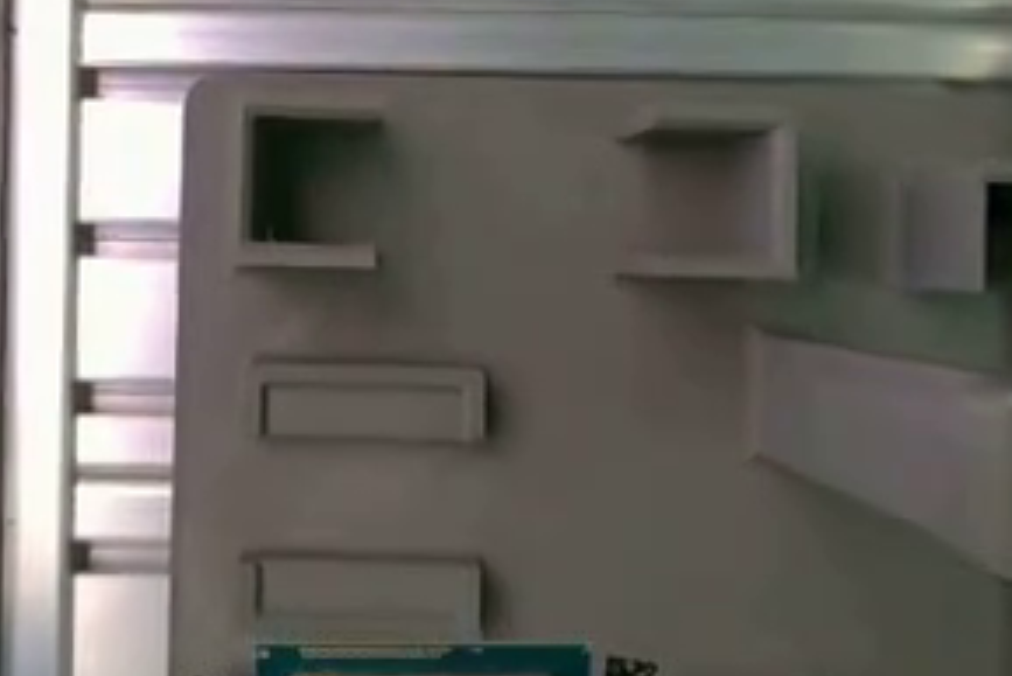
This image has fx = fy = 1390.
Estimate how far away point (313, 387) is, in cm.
33.6
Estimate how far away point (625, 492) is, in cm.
34.3
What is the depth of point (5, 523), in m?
0.35
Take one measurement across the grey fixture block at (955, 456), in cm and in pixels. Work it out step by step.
Physical size ≈ 2.8 cm
Edge pixels: (941, 540), (969, 374)
Size in pixels = sqrt((969 - 941)^2 + (540 - 374)^2) = 168 px
